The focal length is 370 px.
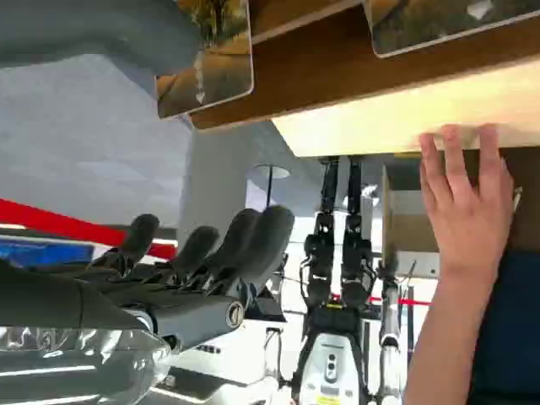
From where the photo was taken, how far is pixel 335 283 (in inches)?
78.99

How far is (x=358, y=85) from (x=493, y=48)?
4.1cm

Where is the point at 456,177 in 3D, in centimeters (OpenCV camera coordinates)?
(19.5, -2.6, 40.0)

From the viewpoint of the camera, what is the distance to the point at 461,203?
0.402 meters

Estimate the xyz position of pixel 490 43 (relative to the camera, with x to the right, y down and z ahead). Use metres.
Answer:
(0.067, -0.048, 0.116)

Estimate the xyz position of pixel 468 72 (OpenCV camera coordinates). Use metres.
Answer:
(0.061, -0.040, 0.118)

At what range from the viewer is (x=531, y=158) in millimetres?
460

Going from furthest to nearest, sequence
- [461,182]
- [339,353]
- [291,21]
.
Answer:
[339,353] > [461,182] > [291,21]

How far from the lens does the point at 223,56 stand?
0.121 metres

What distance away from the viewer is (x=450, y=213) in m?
0.412

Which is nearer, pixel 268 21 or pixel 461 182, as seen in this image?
pixel 268 21

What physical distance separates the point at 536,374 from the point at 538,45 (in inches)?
17.83

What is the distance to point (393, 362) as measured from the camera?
1828 mm

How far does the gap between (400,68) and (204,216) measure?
108.1 centimetres

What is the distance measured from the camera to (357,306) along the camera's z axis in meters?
1.892

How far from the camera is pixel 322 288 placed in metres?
1.939

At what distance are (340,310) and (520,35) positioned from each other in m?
1.888

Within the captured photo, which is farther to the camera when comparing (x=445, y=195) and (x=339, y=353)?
(x=339, y=353)

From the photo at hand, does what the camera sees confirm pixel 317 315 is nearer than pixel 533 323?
No

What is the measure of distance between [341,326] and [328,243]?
0.441 metres

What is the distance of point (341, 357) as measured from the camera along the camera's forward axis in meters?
1.767

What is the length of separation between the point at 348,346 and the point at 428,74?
183.0 centimetres

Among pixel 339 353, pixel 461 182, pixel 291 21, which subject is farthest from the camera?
pixel 339 353
